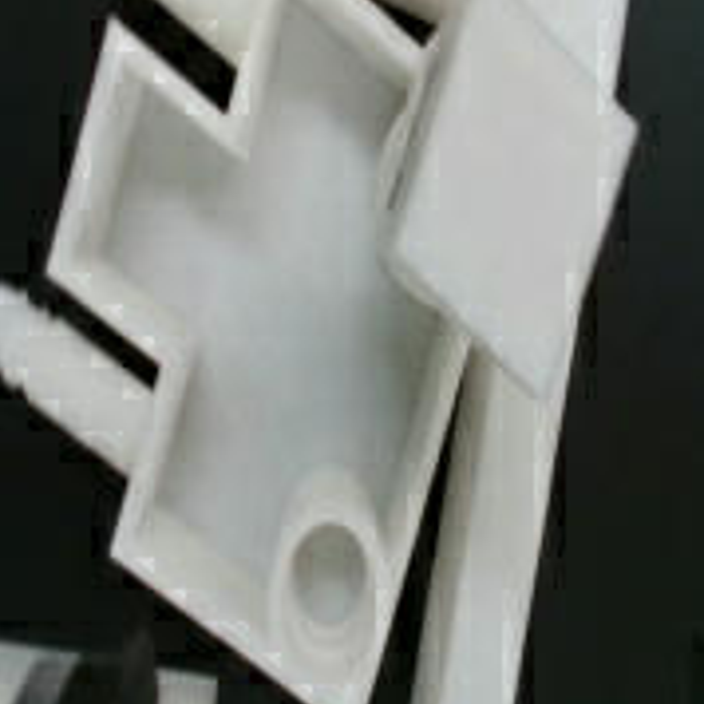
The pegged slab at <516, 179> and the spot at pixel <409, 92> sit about 2.8 inches from each other.
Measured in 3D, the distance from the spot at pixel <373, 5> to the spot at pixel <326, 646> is 4.0 inches.
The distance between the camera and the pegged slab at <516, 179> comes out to 4.0 inches.
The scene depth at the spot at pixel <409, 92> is 6.6 inches.
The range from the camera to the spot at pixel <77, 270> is 6.4 inches.
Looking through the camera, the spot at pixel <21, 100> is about 7.2 inches away.
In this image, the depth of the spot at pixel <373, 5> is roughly 7.0 inches.
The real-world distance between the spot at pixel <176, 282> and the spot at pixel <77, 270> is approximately 1.2 inches.
